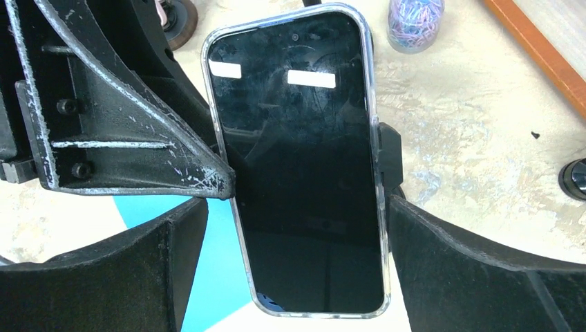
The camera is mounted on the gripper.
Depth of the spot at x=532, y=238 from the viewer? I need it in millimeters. 294 millimeters
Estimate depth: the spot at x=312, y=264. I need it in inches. 6.0 inches
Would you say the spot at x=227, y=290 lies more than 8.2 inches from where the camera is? Yes
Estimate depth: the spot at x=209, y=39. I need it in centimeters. 13.4 centimeters
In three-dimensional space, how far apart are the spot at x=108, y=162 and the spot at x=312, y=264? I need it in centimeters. 11.1 centimeters
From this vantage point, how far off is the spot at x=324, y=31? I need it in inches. 4.8 inches
